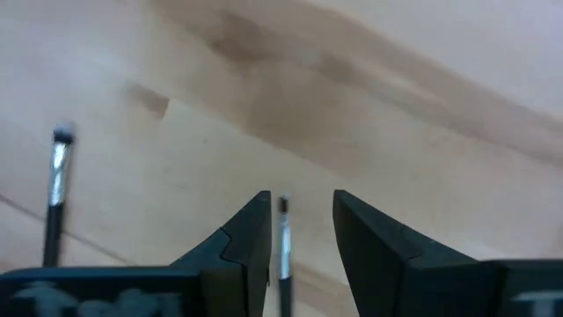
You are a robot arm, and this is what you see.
Q: in the cam frame, jaws up or down toward the slim brush located at column 283, row 256
Tell me briefly.
A: Shift down, then it points at the slim brush located at column 283, row 256.
